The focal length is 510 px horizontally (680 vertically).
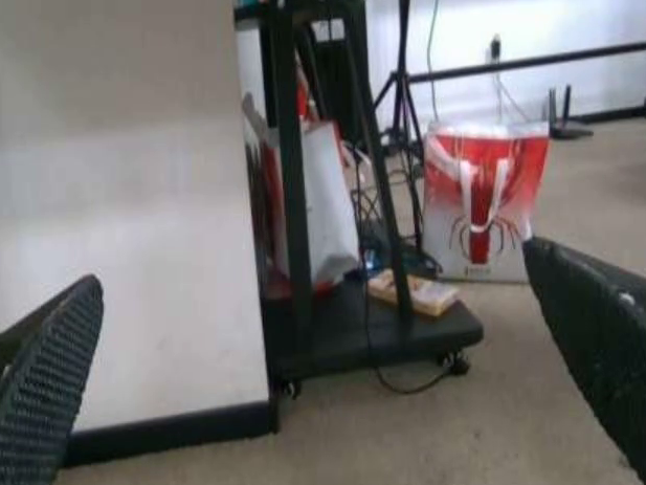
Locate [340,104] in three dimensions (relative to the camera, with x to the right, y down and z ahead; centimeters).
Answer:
(9.8, -56.2, 280.8)

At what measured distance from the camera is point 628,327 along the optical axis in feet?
0.312

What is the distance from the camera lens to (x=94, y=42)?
2.462ft

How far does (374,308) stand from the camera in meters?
1.133

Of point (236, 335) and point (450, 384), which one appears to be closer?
point (236, 335)

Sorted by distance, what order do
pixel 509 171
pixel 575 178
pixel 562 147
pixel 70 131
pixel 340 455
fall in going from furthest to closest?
1. pixel 562 147
2. pixel 575 178
3. pixel 509 171
4. pixel 340 455
5. pixel 70 131

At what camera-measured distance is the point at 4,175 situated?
76.6 cm

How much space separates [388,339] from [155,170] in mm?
513

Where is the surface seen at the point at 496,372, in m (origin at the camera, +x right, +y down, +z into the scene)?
(0.345, 0.195, 1.059)

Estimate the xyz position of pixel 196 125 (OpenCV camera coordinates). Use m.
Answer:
(-0.202, -0.140, 0.804)

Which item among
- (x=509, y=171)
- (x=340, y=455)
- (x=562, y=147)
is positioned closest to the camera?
(x=340, y=455)

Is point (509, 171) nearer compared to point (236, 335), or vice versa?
point (236, 335)

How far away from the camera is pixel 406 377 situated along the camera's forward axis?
1.066 meters

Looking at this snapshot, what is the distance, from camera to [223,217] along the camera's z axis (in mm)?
843

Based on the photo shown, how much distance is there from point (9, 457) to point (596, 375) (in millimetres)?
105

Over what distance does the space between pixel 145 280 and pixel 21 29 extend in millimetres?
352

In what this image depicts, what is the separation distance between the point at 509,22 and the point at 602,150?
784 millimetres

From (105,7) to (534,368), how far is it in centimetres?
93.5

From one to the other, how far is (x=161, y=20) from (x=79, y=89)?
15.4 cm

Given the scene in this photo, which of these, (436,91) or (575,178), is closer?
(575,178)

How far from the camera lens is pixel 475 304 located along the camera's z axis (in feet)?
4.330

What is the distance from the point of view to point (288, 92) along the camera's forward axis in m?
0.935

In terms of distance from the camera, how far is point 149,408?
893 millimetres
